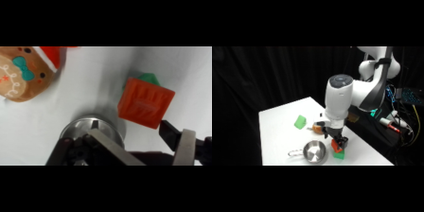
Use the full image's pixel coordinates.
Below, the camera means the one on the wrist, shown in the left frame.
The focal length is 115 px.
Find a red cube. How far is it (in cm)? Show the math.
Pixel: (146, 103)
Endpoints: (123, 95), (165, 111)
Apparent size = √((165 − 123)² + (111 − 95)²) = 45 px
Actual size ≈ 5.8 cm
Distance from the camera = focal length × actual size ÷ apparent size = 115 × 5.8 ÷ 45 = 14.8 cm
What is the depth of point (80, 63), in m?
0.232
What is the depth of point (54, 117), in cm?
26.9
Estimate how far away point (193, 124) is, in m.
0.259
